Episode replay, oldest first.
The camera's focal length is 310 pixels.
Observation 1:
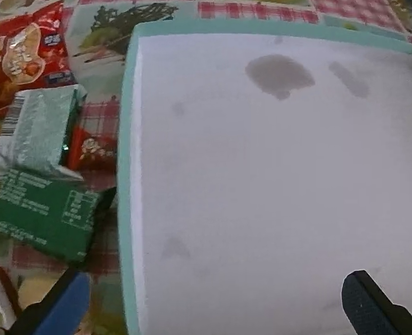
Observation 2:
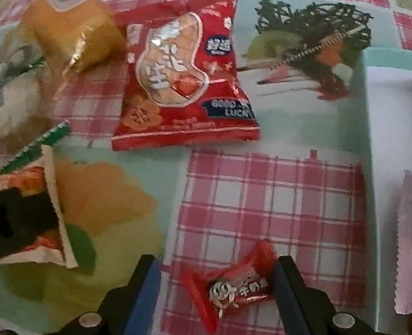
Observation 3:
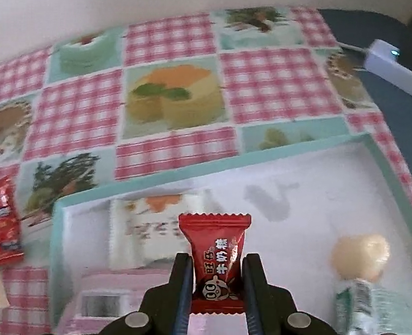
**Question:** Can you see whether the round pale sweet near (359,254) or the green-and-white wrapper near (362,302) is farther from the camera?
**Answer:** round pale sweet

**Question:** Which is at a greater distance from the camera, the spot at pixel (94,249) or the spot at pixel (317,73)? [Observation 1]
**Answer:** spot at pixel (317,73)

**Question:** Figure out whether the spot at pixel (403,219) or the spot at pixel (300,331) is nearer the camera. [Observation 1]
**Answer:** spot at pixel (300,331)

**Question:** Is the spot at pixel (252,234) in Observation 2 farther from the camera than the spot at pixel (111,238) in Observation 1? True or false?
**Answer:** False

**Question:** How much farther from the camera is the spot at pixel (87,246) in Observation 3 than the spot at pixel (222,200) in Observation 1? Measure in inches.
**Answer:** 2.2

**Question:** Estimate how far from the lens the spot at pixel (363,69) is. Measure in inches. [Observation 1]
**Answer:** 9.5

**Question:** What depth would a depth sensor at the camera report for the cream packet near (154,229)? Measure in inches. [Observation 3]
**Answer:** 8.9

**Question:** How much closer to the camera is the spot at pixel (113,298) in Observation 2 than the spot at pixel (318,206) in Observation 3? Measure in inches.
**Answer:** 6.3

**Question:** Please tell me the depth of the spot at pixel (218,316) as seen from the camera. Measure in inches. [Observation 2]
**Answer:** 4.7

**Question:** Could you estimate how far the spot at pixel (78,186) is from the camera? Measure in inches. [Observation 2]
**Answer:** 6.2

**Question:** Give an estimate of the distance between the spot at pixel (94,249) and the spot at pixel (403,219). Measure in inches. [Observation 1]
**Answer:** 8.3

